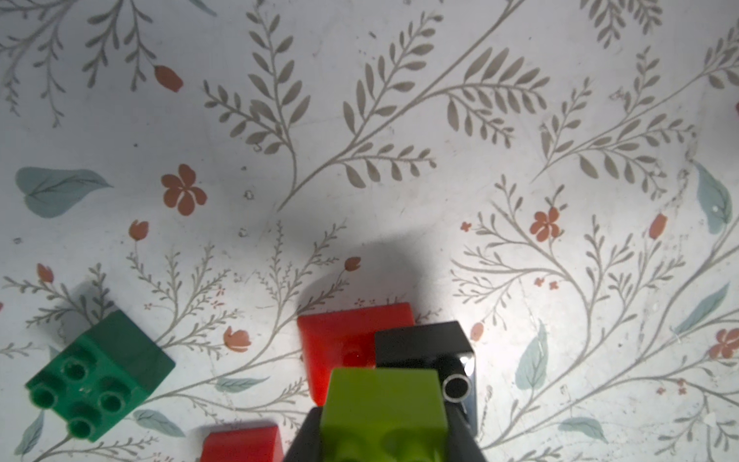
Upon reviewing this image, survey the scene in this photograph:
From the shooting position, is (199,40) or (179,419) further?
(179,419)

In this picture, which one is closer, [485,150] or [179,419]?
[485,150]

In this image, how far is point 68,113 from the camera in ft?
0.393

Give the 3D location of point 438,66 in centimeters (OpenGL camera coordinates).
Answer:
(2.5, 5.5, -11.8)

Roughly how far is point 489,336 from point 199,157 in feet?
0.444

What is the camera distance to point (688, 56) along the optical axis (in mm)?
117

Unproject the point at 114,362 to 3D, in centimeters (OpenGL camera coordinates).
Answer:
(-9.2, -4.5, -12.2)

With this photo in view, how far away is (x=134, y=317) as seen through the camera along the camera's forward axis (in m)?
0.137

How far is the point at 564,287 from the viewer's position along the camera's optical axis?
0.137 metres

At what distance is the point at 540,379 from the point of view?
0.146 m

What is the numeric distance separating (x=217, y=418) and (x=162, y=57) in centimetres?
13.8

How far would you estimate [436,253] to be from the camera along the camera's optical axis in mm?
133

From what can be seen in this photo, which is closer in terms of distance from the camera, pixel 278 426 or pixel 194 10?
pixel 194 10

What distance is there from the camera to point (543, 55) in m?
0.117

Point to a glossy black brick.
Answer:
(421,348)

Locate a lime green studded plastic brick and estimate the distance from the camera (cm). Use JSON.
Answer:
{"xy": [384, 451], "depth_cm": 8.0}

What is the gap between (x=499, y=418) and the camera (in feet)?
0.493

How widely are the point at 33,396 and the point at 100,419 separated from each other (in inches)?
0.87

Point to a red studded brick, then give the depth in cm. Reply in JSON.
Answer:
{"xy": [348, 345], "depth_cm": 13.0}

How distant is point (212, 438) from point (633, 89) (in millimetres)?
219
